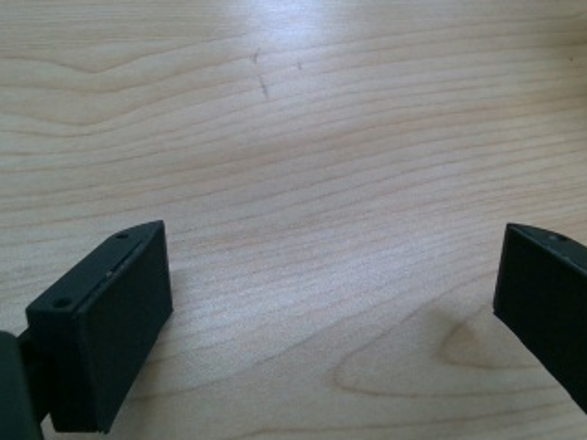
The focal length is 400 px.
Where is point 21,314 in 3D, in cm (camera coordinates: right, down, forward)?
(-6.8, 2.4, 10.0)

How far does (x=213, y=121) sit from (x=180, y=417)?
0.295 ft

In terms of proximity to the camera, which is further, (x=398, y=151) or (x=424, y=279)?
(x=398, y=151)

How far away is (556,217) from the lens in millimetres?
128

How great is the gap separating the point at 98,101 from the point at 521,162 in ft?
0.485

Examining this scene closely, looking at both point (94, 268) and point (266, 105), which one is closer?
point (94, 268)

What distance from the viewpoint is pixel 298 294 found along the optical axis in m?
0.108

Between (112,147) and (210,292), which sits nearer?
(210,292)

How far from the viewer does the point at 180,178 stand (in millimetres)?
123

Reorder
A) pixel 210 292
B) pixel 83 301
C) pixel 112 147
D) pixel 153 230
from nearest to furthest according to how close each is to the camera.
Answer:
pixel 83 301
pixel 153 230
pixel 210 292
pixel 112 147

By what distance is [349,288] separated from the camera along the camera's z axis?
11.0 cm

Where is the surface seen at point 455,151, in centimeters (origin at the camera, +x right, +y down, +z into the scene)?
(5.7, -2.4, 13.8)

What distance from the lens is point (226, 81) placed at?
0.145m

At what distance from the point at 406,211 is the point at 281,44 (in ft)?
0.279

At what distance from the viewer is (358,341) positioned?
4.05 inches

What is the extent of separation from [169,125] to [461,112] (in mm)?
105

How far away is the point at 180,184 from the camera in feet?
0.400

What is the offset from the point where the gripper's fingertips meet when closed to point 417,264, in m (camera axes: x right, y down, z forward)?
(0.025, 0.006, 0.002)

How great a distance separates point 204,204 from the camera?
0.391 feet

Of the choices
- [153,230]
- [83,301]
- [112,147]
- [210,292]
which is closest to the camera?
[83,301]

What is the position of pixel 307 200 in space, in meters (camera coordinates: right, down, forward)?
(0.004, -0.006, 0.123)

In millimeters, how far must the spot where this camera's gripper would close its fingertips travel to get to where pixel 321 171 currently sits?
28

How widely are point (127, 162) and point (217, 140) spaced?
29mm

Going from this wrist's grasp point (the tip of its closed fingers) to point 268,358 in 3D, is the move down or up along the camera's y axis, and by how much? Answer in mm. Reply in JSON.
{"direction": "down", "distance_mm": 27}

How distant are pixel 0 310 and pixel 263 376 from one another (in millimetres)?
68

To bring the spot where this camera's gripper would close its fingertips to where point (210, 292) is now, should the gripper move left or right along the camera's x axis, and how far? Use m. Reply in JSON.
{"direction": "left", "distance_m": 0.033}

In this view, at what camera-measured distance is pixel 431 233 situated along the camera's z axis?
0.396ft
